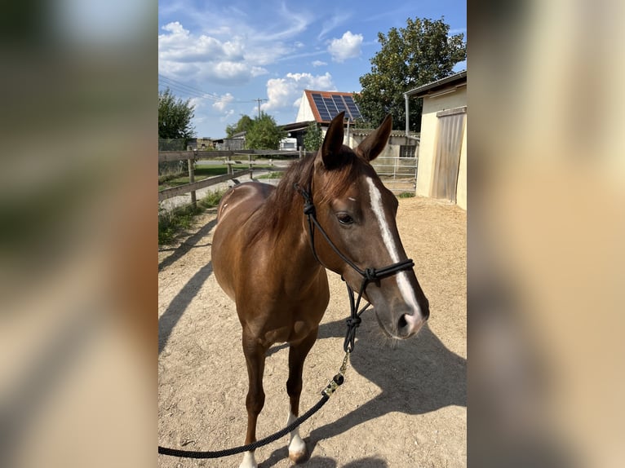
**Estimate the metal clip's real width, not how big it looks in the image. [meters] Digits only.**
0.03

